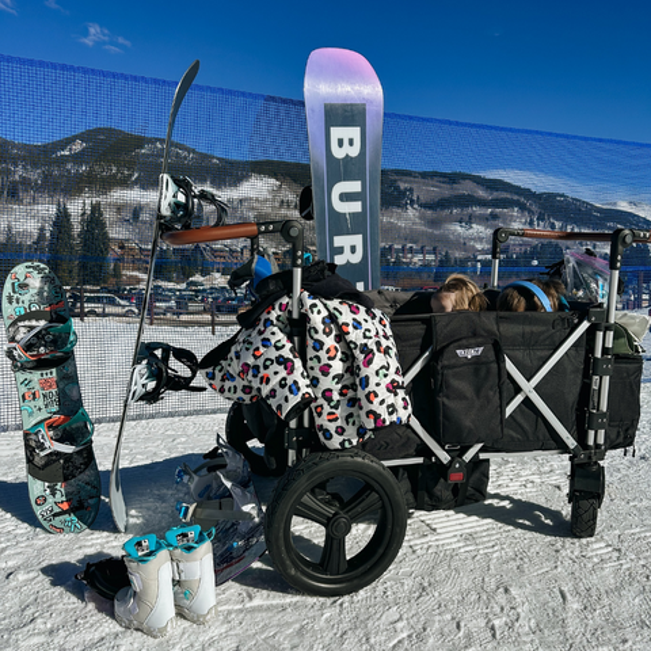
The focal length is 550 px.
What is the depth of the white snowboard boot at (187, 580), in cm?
178.8
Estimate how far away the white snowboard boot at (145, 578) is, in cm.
171.6
